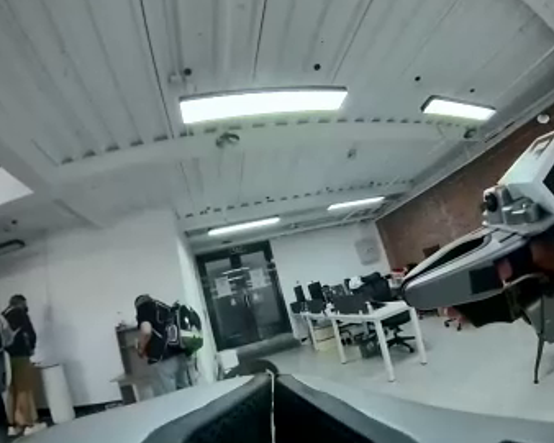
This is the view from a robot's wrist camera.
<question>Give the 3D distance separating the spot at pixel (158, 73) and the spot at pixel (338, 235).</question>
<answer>15 ft</answer>
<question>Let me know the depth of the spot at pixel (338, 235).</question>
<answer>18 ft</answer>
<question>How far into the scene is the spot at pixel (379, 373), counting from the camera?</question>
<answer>8 ft</answer>
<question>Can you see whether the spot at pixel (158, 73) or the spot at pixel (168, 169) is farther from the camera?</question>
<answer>The spot at pixel (168, 169)</answer>
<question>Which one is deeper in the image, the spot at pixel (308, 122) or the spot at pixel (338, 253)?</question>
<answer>The spot at pixel (338, 253)</answer>
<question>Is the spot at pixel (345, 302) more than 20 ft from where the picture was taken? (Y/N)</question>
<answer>N</answer>
